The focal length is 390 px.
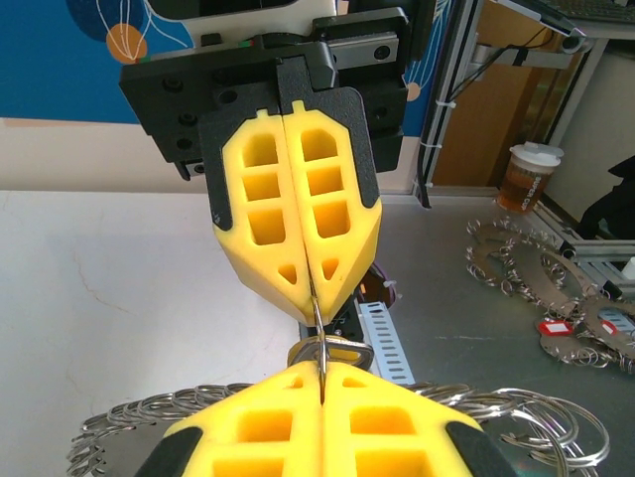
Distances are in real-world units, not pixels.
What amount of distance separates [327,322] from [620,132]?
2626 mm

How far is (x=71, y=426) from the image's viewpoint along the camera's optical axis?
15.17 inches

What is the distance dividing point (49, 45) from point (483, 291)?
795mm

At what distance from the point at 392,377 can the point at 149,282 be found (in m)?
0.358

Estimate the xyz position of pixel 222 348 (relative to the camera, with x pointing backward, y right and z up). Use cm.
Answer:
(-47.9, -11.7, -13.6)

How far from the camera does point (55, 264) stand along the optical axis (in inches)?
22.39

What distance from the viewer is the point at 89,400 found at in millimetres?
409

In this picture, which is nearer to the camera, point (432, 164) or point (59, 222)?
point (59, 222)

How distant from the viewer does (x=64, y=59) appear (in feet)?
2.070

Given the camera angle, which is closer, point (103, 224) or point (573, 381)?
point (573, 381)

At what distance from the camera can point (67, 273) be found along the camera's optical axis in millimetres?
556

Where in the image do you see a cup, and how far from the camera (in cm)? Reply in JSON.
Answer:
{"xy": [526, 179], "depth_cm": 78.9}

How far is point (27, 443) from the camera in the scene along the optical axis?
370 mm

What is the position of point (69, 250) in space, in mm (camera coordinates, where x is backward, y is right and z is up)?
(-596, -382, -20)

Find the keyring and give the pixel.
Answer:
(317,323)

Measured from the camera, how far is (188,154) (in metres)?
0.156

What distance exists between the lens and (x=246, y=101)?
0.122 meters

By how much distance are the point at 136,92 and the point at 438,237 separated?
666 millimetres

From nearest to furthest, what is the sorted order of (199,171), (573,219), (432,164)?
1. (199,171)
2. (432,164)
3. (573,219)
